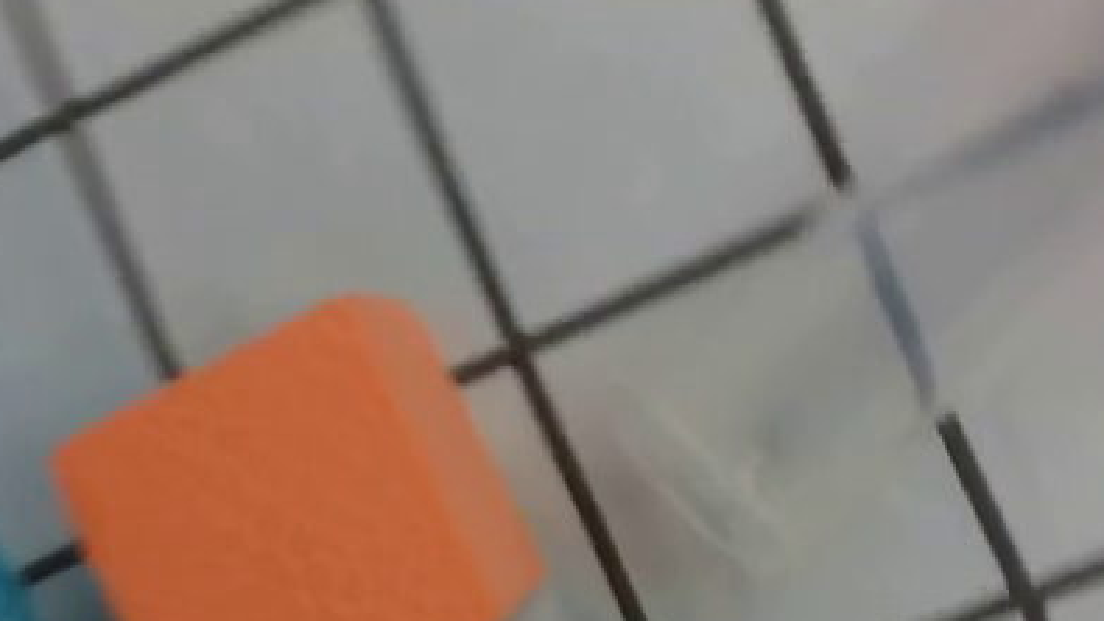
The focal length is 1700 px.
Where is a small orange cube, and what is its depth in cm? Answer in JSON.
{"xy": [300, 527], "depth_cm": 16.2}
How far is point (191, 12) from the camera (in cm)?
19.7
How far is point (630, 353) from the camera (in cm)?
18.8
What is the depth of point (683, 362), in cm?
18.7
